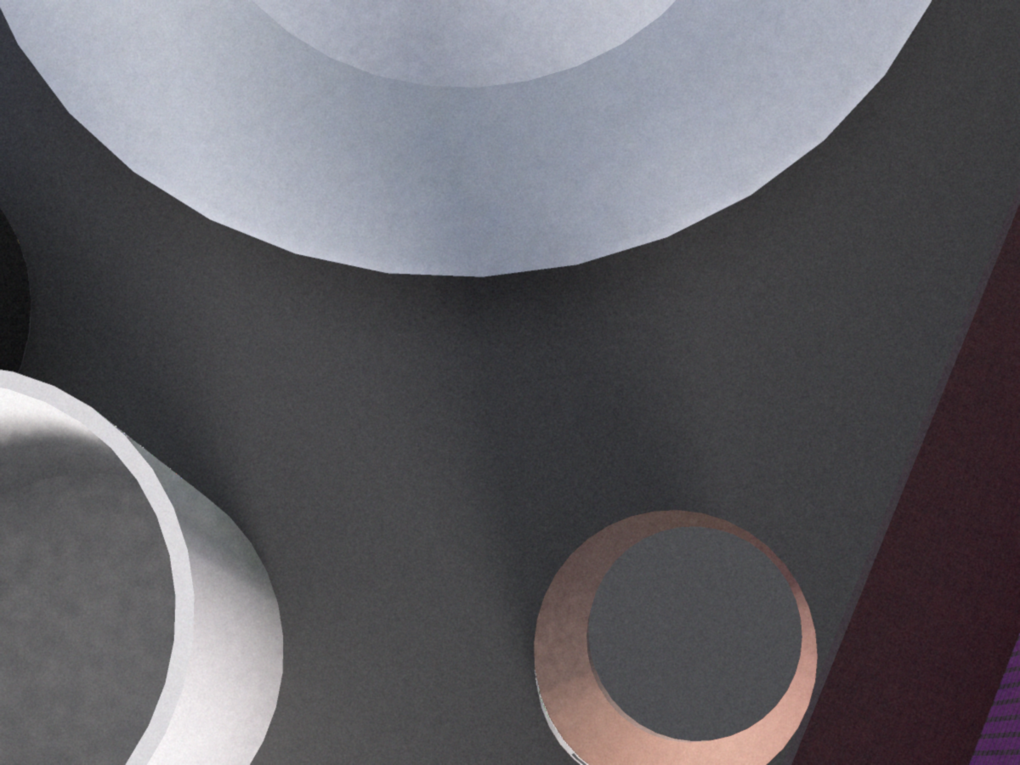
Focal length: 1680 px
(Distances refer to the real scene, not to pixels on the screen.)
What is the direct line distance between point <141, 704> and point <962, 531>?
It's about 0.831 metres.
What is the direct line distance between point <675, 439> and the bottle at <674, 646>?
It's about 0.136 metres.
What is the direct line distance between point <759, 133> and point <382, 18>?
It's about 0.092 metres.
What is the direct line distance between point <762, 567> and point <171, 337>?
It's about 0.182 metres.
